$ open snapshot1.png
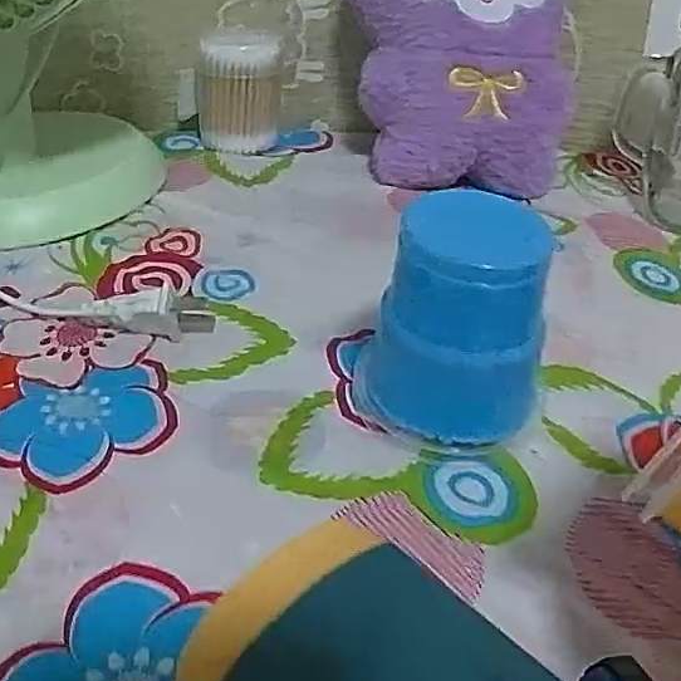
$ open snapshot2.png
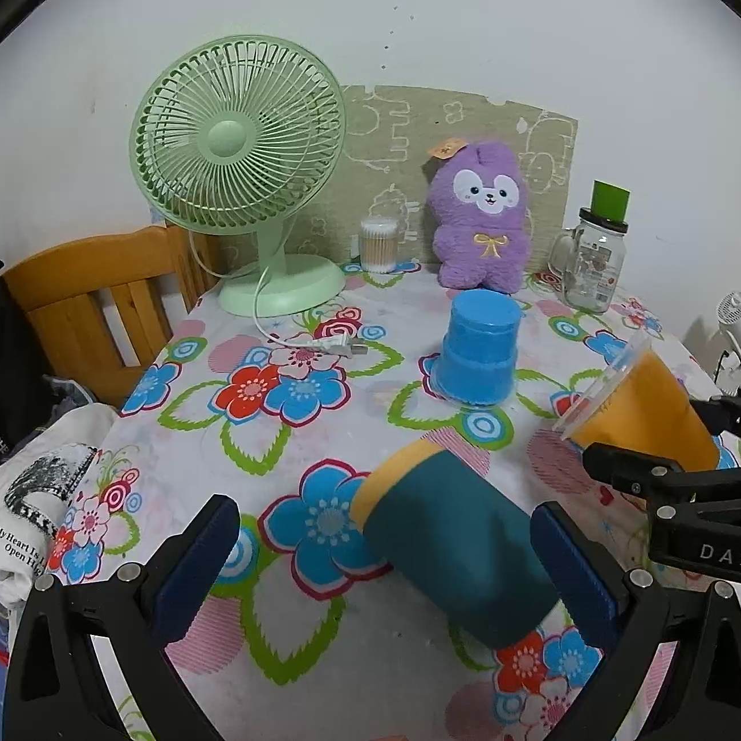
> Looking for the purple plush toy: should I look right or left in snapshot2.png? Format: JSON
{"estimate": "right"}
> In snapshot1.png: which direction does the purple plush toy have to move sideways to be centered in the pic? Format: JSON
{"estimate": "left"}
